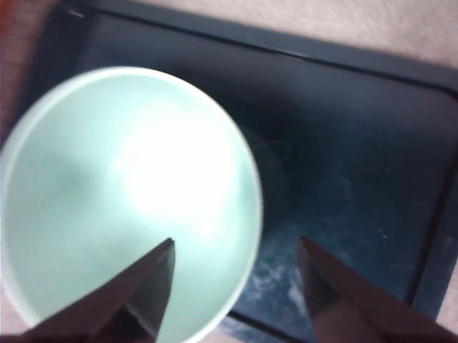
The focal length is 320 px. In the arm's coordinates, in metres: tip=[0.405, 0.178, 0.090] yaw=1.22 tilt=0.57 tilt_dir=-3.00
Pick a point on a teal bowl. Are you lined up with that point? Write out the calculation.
Teal bowl: at (126, 160)
Spot straight below the gripper: (242, 245)
Error right in the picture ~ -0.076 m
Error up in the picture ~ 0.041 m
Picture right, in the arm's axes = (cos(yaw), sin(yaw)) = (cos(1.22), sin(1.22)) = (0.344, 0.939)
Picture up, in the arm's axes = (-sin(yaw), cos(yaw)) = (-0.939, 0.344)
Move = error right * picture right + error up * picture up = -0.076 * (0.344, 0.939) + 0.041 * (-0.939, 0.344) = (-0.065, -0.057) m
Goal = tip + move = (0.405, 0.178) + (-0.065, -0.057) = (0.340, 0.121) m
Distance to move = sqrt((-0.065)**2 + (-0.057)**2) = 0.086 m
Lined up (within 0.02 m)? 0.086 >= 0.02, so no
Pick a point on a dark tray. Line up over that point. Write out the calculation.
Dark tray: at (348, 128)
Spot straight below the gripper: (242, 245)
Error right in the picture ~ 0.044 m
Error up in the picture ~ 0.057 m
Picture right, in the arm's axes = (cos(yaw), sin(yaw)) = (cos(1.22), sin(1.22)) = (0.344, 0.939)
Picture up, in the arm's axes = (-sin(yaw), cos(yaw)) = (-0.939, 0.344)
Move = error right * picture right + error up * picture up = 0.044 * (0.344, 0.939) + 0.057 * (-0.939, 0.344) = (-0.038, 0.061) m
Goal = tip + move = (0.405, 0.178) + (-0.038, 0.061) = (0.367, 0.239) m
Distance to move = sqrt((-0.038)**2 + 0.061**2) = 0.072 m
Lined up to begin with (within 0.02 m)? 0.072 >= 0.02, so no
